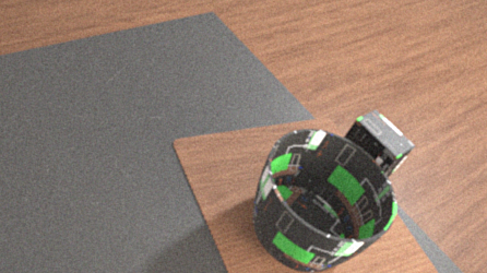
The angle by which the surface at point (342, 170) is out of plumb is 8 deg.
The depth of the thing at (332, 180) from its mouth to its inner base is 10 centimetres.
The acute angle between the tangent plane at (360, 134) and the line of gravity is 0 deg.
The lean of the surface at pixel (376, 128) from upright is 89 deg.
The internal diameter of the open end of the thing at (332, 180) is 15 centimetres.
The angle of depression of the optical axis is 45 deg.
